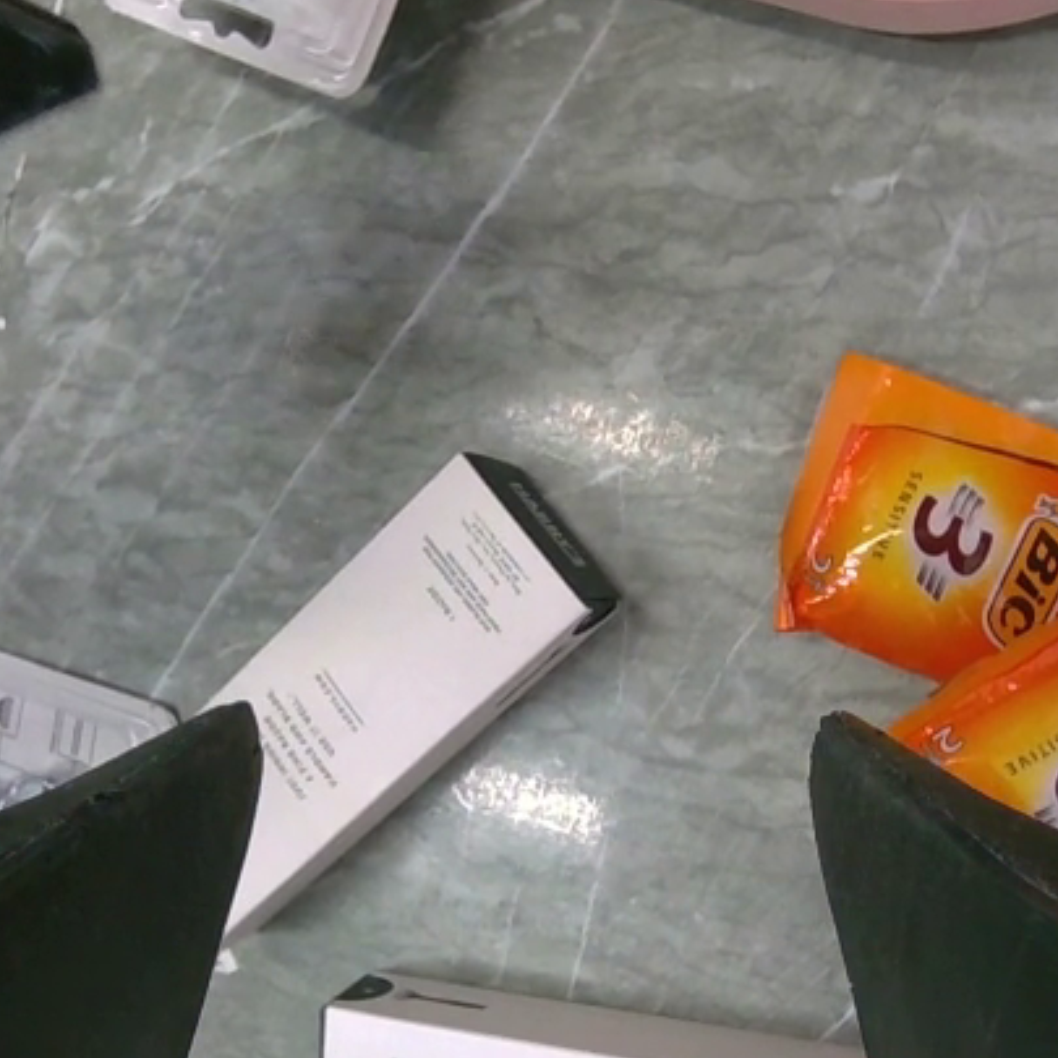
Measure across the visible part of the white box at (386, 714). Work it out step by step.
True size ≈ 5.8 cm
Opposite edges: (298, 615), (435, 769)
Size in the image = √((435 - 298)² + (769 - 615)²) = 206 px
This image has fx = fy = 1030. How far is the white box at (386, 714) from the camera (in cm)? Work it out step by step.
Depth = focal length × true size / size in the image = 1030 × 5.8 / 206 = 29.0 cm
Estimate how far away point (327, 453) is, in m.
0.33
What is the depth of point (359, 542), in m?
0.32
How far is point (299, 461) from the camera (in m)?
0.33
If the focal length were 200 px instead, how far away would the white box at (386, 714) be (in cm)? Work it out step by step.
Depth = focal length × true size / size in the image = 200 × 5.8 / 206 = 5.6 cm
